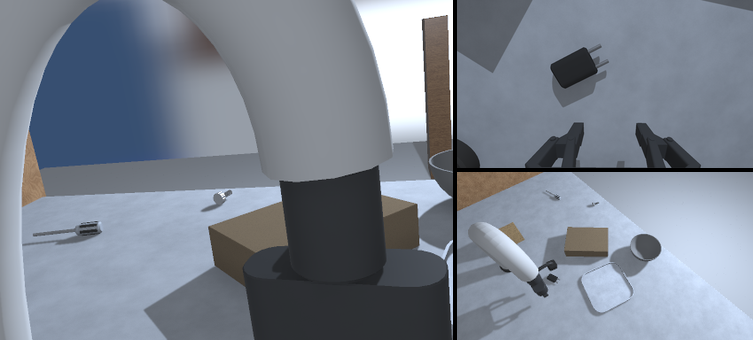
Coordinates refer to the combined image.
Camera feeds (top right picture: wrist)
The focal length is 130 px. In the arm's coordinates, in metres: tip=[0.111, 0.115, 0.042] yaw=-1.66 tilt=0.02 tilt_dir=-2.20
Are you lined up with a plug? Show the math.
Plug: at (576, 67)
Spot straight below the gripper: (608, 111)
Error right in the image ≈ -0.038 m
Error up in the image ≈ 0.062 m
Image right, in the arm's axes = (cos(yaw), sin(yaw)) = (cos(-1.66), sin(-1.66)) = (-0.089, -0.996)
Image up, in the arm's axes = (-sin(yaw), cos(yaw)) = (0.996, -0.089)
Move = error right × image right + error up × image up = -0.038 × (-0.089, -0.996) + 0.062 × (0.996, -0.089) = (0.065, 0.032) m
New position = tip + move = (0.111, 0.115) + (0.065, 0.032) = (0.176, 0.147) m
Distance to move = √(0.065² + 0.032²) = 0.072 m
Lined up (within 0.02 m)? 0.072 ≥ 0.02, so no
